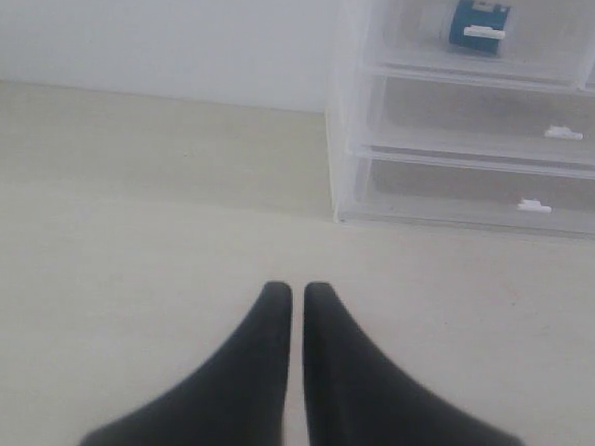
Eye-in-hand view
Of the two, pixel <43, 57> and pixel <197, 173>, which is closest to the camera?
a: pixel <43, 57> b: pixel <197, 173>
b
Seen from the camera, which is farther off, pixel <323, 23> or pixel <430, 397>?
a: pixel <323, 23> b: pixel <430, 397>
a
From the camera, how far is pixel <221, 396>?
a: 0.068 m b: 0.048 m c: 0.098 m
a
